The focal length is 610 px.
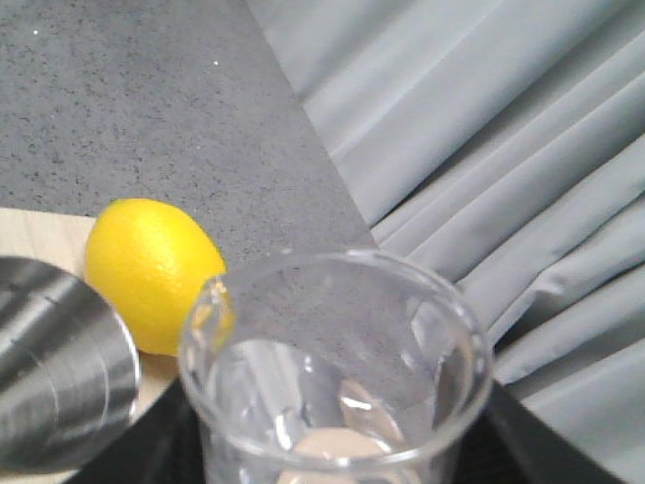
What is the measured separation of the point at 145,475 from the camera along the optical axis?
0.256 ft

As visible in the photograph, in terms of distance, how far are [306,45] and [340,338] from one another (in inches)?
26.92

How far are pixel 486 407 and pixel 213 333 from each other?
2.01 inches

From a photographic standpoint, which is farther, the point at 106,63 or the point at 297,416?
the point at 106,63

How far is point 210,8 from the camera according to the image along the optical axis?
722 millimetres

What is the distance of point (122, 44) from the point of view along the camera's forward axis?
0.532m

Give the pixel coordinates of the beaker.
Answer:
(335, 405)

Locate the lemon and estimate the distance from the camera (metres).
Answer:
[154,274], 0.288 metres

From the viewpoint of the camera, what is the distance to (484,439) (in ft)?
0.294

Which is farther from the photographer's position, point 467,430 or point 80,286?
point 80,286

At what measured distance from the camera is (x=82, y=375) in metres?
0.133

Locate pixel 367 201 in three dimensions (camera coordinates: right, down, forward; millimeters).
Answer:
(51, -46, 686)

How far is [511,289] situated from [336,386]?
46.3 cm

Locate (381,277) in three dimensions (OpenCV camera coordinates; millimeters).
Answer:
(11, 7, 117)

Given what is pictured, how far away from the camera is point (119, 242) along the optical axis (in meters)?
0.294

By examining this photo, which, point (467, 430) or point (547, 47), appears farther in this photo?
point (547, 47)

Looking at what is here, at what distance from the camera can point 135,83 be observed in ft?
1.676

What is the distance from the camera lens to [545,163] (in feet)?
1.809

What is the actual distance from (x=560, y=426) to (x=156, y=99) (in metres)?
0.455
